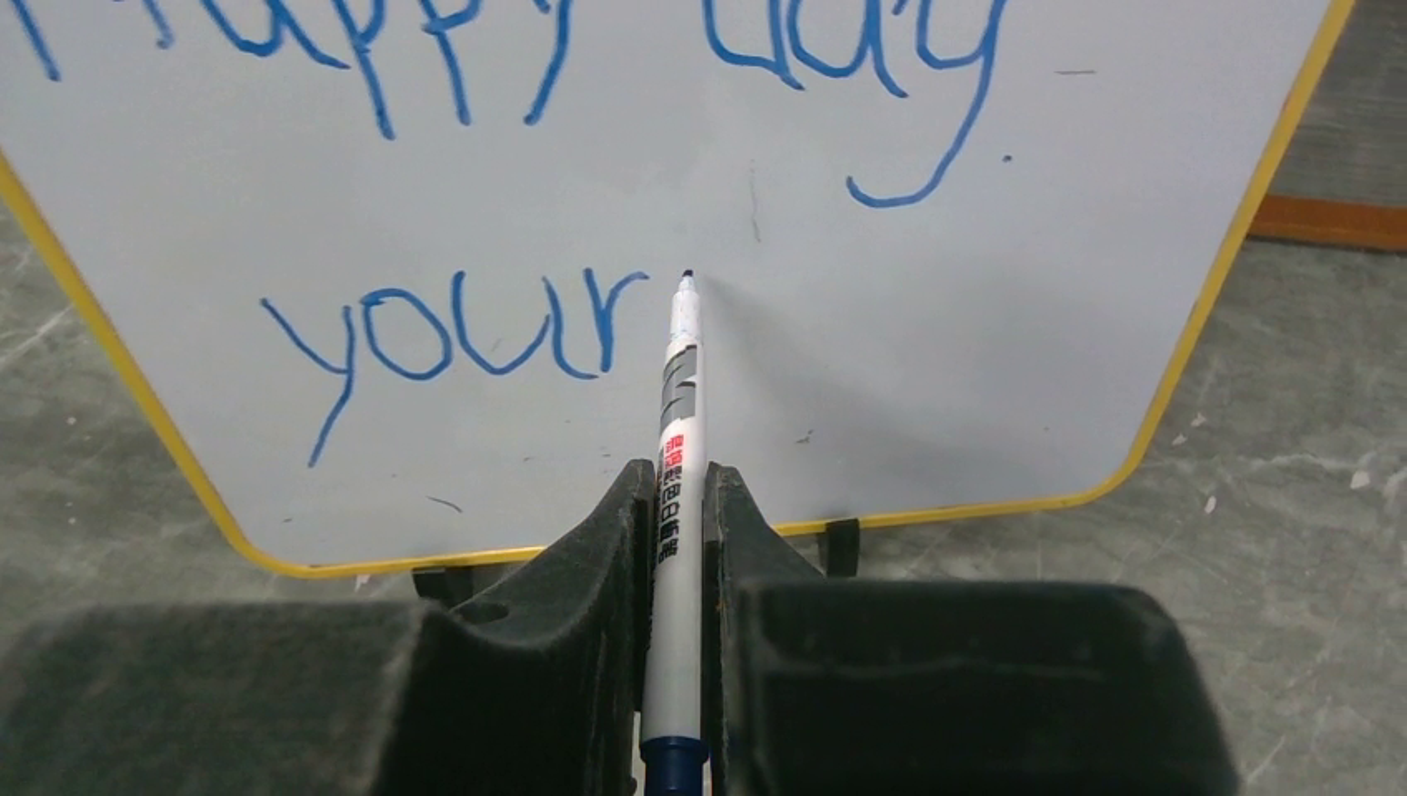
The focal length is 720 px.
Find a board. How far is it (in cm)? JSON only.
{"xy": [369, 203], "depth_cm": 19.4}
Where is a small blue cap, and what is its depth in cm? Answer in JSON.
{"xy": [671, 755], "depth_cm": 9.4}
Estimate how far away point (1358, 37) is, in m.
0.393
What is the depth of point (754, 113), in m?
0.189
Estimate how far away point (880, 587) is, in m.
0.036
